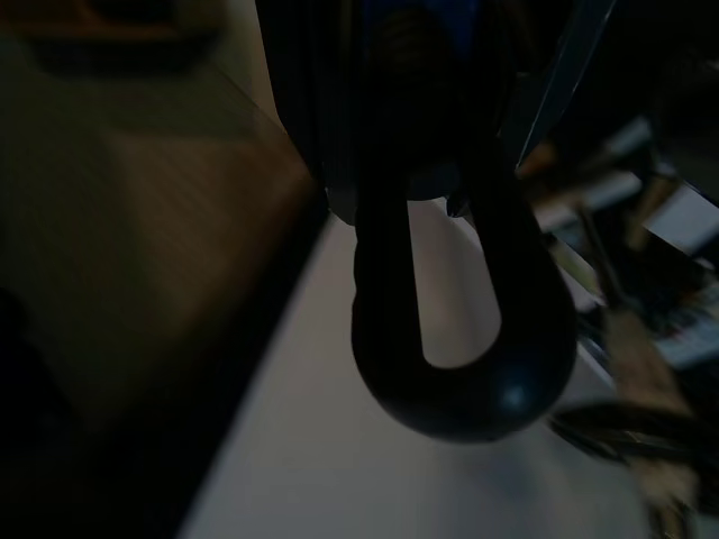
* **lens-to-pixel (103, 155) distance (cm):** 81.4
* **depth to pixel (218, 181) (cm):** 82.6
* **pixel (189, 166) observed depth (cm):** 82.9
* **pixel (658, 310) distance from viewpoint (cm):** 127.9
